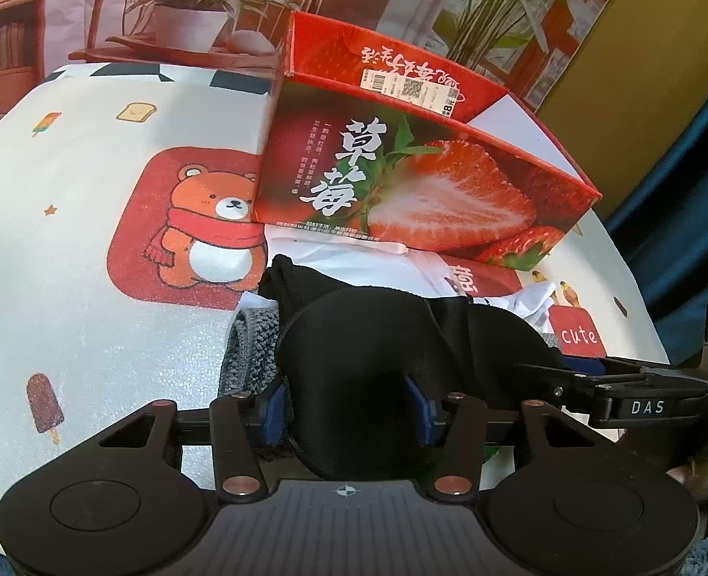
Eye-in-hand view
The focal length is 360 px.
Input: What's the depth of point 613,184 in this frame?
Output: 0.641 m
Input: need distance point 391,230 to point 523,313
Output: 0.137 m
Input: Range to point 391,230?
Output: 0.301 m
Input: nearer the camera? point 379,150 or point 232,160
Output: point 379,150
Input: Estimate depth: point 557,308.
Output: 0.361 m
